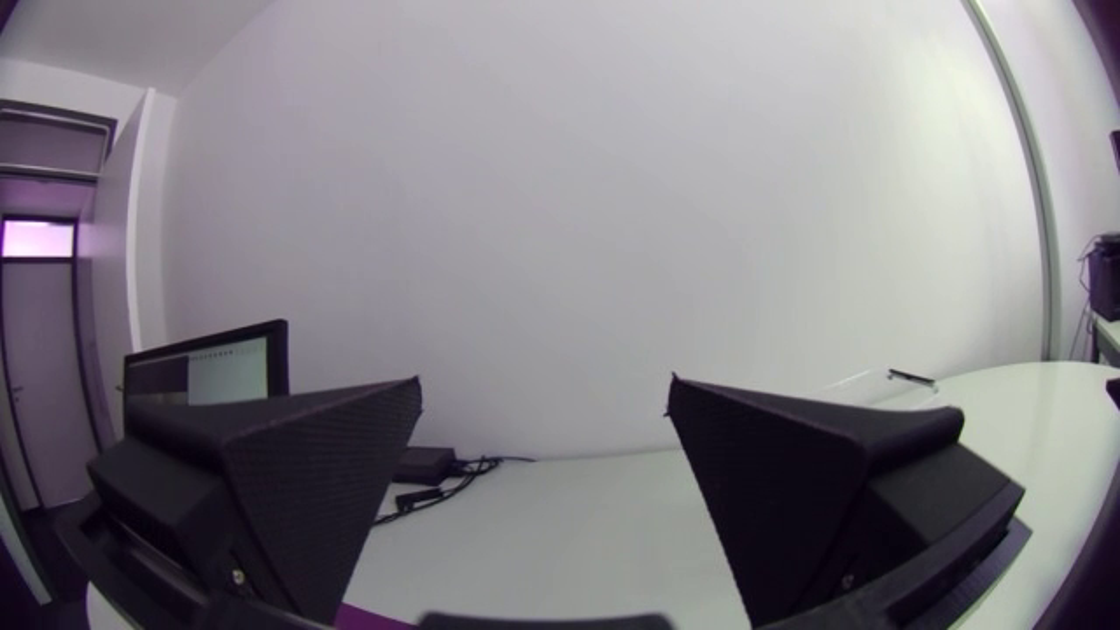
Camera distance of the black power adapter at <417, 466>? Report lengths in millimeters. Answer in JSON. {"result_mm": 839}
